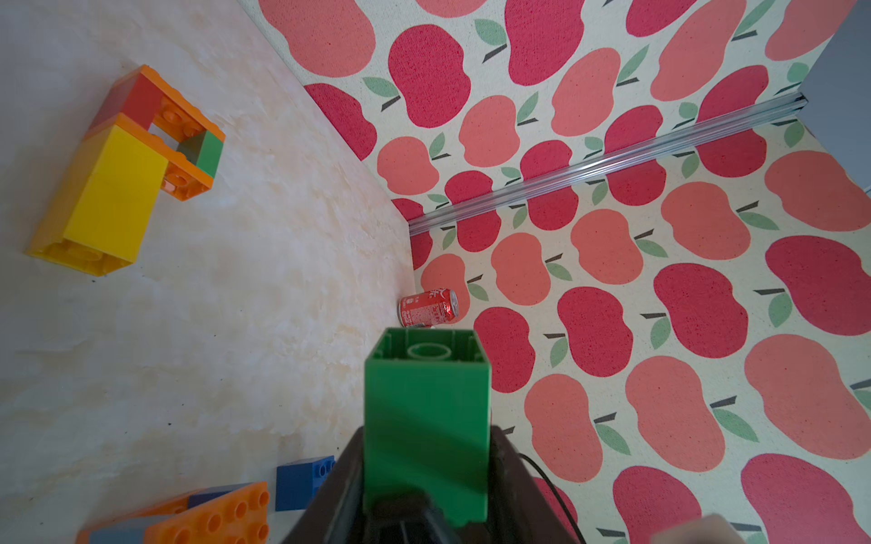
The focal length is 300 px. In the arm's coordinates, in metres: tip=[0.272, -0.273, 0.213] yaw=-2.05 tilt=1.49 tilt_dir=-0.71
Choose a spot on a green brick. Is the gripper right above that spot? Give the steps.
Green brick: at (427, 391)
Spot straight below the gripper: (14, 503)
Offset right in the picture ≈ -0.027 m, after correcting for the viewing angle (in raw pixels, the point is right of the landing spot)
Offset up in the picture ≈ 0.000 m
Picture right, in the arm's axes = (cos(yaw), sin(yaw)) = (cos(-2.05), sin(-2.05)) = (-0.461, -0.887)
Picture up, in the arm's axes = (-sin(yaw), cos(yaw)) = (0.887, -0.461)
Move = offset right × picture right + offset up × picture up = -0.027 × (-0.461, -0.887) + 0.000 × (0.887, -0.461) = (0.012, 0.024) m
New position = tip + move = (0.272, -0.273) + (0.012, 0.024) = (0.284, -0.249) m
Distance to move = √(0.012² + 0.024²) = 0.027 m
Lined up (within 0.02 m)? 0.027 ≥ 0.02, so no
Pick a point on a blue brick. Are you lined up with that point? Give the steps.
Blue brick: at (302, 482)
Spot straight below the gripper: (14, 503)
Offset right in the picture ≈ 0.150 m
Offset up in the picture ≈ 0.044 m
Picture right, in the arm's axes = (cos(yaw), sin(yaw)) = (cos(-2.05), sin(-2.05)) = (-0.461, -0.887)
Picture up, in the arm's axes = (-sin(yaw), cos(yaw)) = (0.887, -0.461)
Move = offset right × picture right + offset up × picture up = 0.150 × (-0.461, -0.887) + 0.044 × (0.887, -0.461) = (-0.030, -0.153) m
New position = tip + move = (0.272, -0.273) + (-0.030, -0.153) = (0.242, -0.426) m
Distance to move = √((-0.030)² + (-0.153)²) = 0.156 m
Lined up (within 0.02 m)? 0.156 ≥ 0.02, so no
